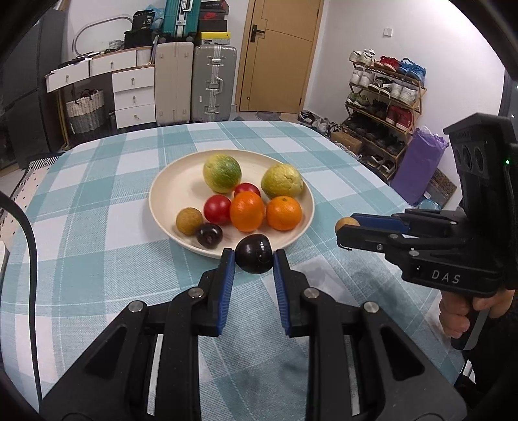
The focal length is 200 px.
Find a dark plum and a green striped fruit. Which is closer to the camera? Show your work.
Dark plum: pixel (253, 258), depth ≈ 11.7 cm
Green striped fruit: pixel (222, 173), depth ≈ 22.7 cm
Comparison: 11.7 < 22.7
Closer to the camera: dark plum
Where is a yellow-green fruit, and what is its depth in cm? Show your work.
Pixel: (282, 180)
Edges: (261, 181), (302, 180)
Apparent size = sqrt((302 - 261)^2 + (181 - 180)^2) = 41 px
Real size ≈ 5.1 cm
Distance = focal length * real size / apparent size = 200 * 5.1 / 41 = 24.9 cm
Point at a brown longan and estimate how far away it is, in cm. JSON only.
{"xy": [189, 221], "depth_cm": 18.5}
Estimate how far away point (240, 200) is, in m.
0.193
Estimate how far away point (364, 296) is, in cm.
16.8
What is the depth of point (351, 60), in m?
1.264
